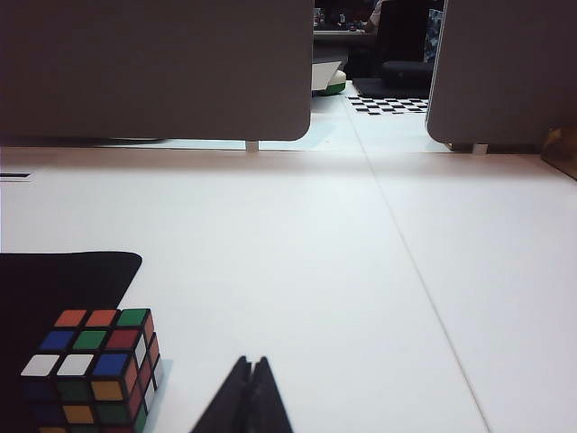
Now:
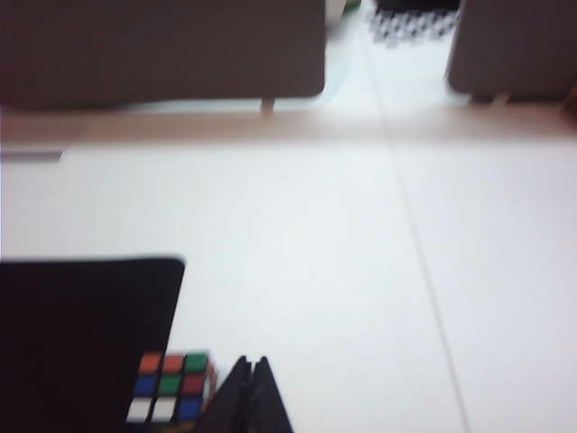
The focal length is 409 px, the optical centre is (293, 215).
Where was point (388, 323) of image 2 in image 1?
[377, 316]
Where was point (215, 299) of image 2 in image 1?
[171, 291]
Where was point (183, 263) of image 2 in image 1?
[140, 257]
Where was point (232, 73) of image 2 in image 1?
[218, 107]
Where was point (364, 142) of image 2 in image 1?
[348, 174]
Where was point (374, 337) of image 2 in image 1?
[361, 330]
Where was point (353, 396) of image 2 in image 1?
[335, 389]
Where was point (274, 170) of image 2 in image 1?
[253, 191]
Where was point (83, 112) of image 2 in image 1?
[63, 146]
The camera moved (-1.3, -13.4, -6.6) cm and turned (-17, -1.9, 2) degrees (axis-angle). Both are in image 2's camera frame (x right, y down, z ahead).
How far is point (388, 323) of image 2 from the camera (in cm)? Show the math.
In image 1: (377, 316)
Lens distortion: small
With the camera's turn undone = (377, 316) rotated by (17, 1.9, -2) degrees = (390, 190)
Disparity in y = 190 - 323 = -133 px
Pixels from centre = 190 - 215 = -25 px
Depth = (focal length * move down - pixels from centre * move ahead) / disparity = (409 * (-13.4) - (-25) * (-6.6)) / (-133) = (-5480.6 - 165) / (-133) = -5645.6 / (-133) = 42.4 cm
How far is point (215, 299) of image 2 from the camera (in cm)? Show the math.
In image 1: (171, 291)
Lens distortion: small
With the camera's turn undone = (171, 291) rotated by (17, 1.9, -2) degrees = (188, 172)
Disparity in y = 172 - 299 = -127 px
Pixels from centre = 172 - 215 = -43 px
Depth = (focal length * move down - pixels from centre * move ahead) / disparity = (409 * (-13.4) - (-43) * (-6.6)) / (-127) = (-5480.6 - 283.8) / (-127) = -5764.4 / (-127) = 45.4 cm
